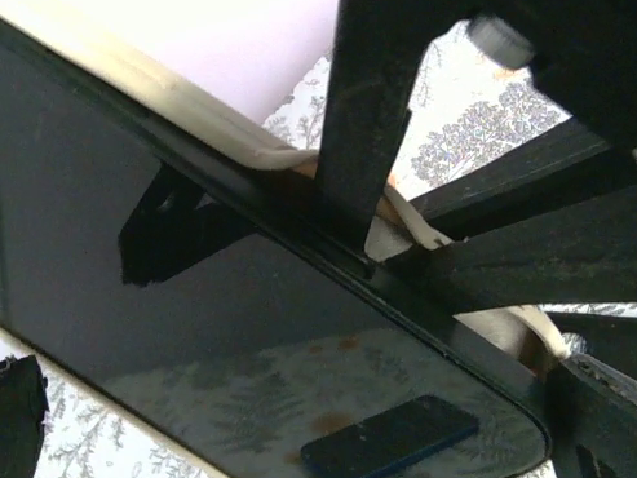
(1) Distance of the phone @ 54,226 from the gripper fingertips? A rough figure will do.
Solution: The phone @ 54,226 is 5 centimetres away.
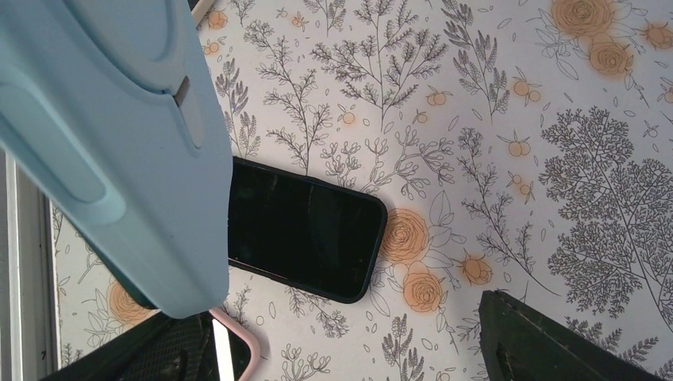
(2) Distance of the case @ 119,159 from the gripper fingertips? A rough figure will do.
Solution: The case @ 119,159 is 7 centimetres away.
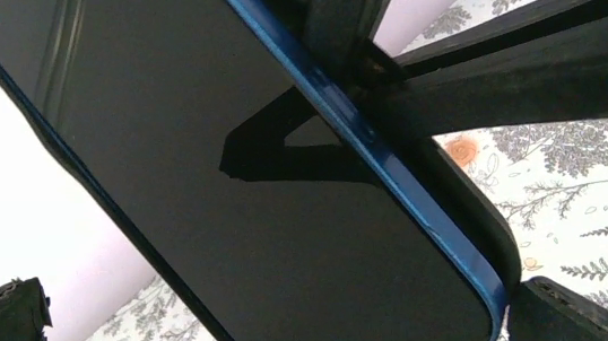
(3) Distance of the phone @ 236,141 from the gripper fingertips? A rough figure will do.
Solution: The phone @ 236,141 is 3 centimetres away.
